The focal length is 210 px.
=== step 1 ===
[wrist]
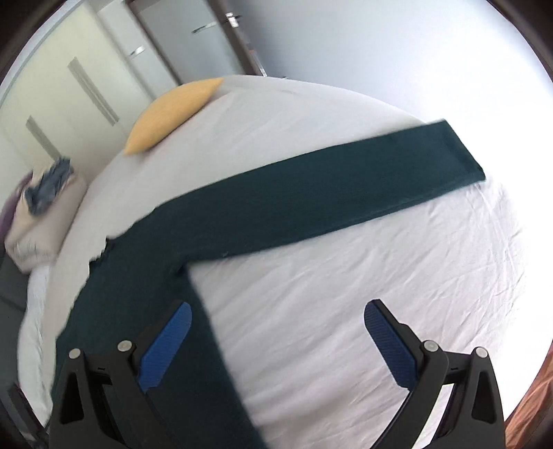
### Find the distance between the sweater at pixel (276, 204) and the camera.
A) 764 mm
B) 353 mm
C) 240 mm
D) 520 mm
C

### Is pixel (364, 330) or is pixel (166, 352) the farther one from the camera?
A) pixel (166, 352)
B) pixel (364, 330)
B

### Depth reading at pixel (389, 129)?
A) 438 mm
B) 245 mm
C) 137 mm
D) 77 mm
B

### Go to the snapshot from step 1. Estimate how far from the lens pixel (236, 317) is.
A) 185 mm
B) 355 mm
A

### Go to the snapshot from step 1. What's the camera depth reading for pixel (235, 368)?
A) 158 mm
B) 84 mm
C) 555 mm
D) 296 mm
A

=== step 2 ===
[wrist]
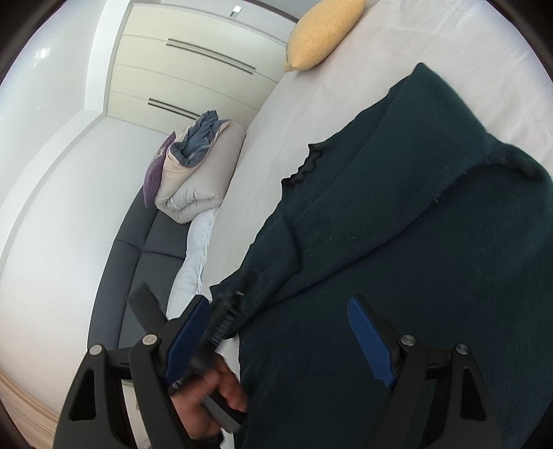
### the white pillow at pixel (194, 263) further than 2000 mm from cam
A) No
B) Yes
A

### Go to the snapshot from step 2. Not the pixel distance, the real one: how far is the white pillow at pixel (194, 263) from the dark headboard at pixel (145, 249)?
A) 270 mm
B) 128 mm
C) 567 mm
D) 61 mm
C

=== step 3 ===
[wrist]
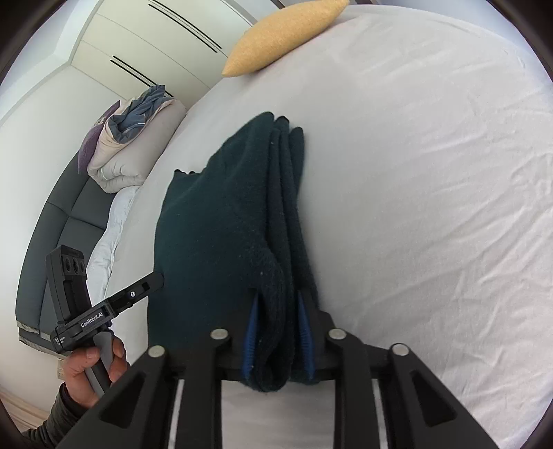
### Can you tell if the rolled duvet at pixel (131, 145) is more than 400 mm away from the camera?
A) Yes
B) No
A

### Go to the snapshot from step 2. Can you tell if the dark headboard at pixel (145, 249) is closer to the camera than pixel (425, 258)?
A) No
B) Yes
A

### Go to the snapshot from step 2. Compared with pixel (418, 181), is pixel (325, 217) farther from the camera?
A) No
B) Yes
B

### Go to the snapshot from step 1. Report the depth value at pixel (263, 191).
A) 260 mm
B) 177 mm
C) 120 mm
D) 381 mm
A

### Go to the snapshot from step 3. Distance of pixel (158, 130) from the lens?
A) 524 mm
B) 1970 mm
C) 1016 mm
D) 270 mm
C

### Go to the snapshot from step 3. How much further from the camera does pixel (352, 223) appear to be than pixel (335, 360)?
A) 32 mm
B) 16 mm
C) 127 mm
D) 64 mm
D

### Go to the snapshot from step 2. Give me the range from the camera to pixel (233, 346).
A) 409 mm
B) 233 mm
A

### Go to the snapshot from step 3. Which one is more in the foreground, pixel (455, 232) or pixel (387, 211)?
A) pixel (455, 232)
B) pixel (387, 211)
A

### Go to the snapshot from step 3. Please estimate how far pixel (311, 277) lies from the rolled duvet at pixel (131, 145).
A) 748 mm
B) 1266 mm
B

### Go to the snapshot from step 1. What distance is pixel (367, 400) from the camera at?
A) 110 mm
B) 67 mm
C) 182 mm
A

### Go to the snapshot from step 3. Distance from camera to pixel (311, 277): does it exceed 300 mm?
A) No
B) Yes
A

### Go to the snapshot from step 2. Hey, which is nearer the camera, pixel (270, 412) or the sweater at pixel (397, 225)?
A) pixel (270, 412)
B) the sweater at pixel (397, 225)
B

